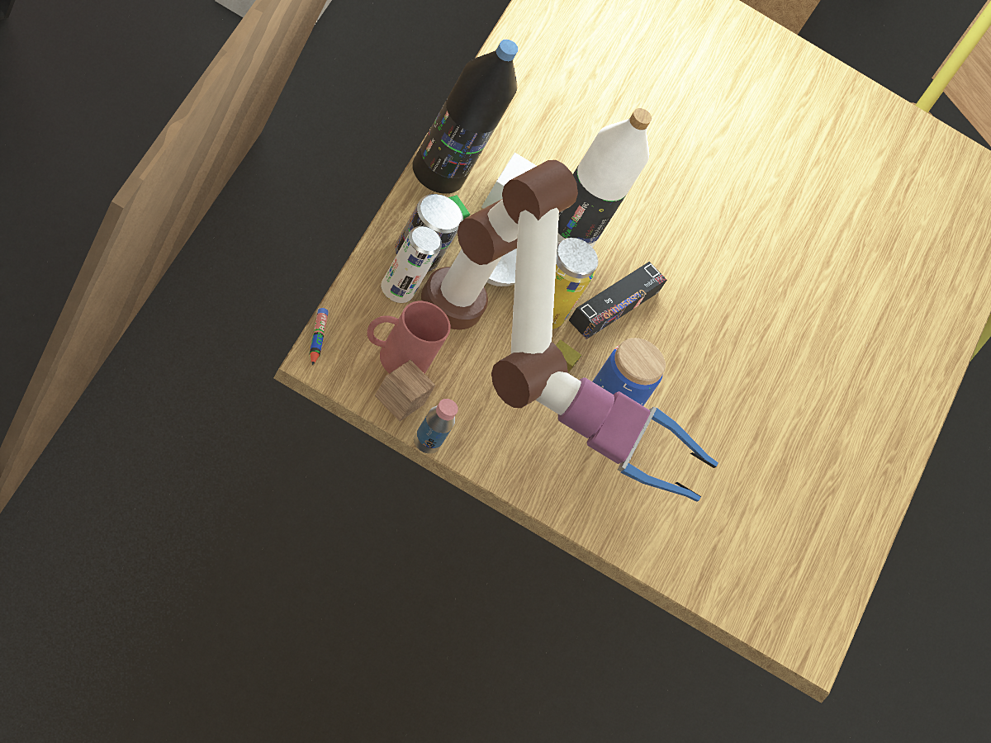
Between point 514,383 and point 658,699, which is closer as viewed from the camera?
point 514,383

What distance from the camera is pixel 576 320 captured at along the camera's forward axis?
5257 mm

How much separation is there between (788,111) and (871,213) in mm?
230

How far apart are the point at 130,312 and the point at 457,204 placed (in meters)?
0.955

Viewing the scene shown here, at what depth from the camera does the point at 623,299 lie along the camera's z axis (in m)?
5.288

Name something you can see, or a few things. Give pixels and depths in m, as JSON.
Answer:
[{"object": "bottle", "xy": [436, 427], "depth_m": 4.967}, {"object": "cube", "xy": [405, 390], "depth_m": 4.999}]

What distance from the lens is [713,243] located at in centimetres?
548.1

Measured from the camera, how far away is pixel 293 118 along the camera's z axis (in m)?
6.562

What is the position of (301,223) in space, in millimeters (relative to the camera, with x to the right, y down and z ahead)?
(-367, -281, 6416)

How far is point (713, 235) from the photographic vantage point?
5.490m

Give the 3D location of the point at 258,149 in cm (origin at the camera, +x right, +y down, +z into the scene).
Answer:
(-45.3, -42.6, 648.5)

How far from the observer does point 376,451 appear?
6167 mm

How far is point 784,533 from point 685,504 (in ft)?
0.542

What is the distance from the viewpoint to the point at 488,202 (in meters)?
5.326

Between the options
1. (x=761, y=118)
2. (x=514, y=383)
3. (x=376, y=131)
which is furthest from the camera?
(x=376, y=131)

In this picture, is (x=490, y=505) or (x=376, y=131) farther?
(x=376, y=131)

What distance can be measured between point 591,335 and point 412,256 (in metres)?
0.353

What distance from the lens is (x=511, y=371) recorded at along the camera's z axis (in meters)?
4.867
